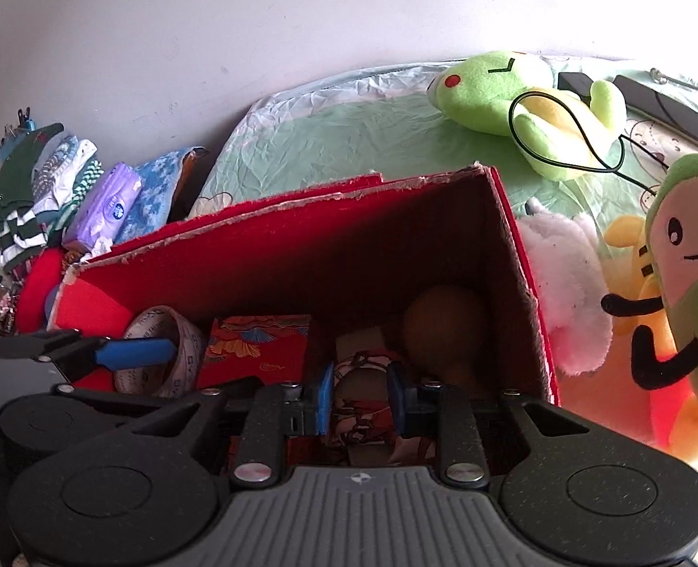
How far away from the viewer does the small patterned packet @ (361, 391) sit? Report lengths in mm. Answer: About 203 millimetres from the camera.
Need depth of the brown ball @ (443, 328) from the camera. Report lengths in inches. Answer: Roughly 7.9 inches.
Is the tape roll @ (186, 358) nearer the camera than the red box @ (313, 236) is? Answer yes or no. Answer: no
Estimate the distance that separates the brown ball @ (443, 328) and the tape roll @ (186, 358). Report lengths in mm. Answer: About 175 millimetres, straight-line.
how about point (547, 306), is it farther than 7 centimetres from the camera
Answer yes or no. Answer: yes
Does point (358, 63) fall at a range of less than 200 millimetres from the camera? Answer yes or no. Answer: no
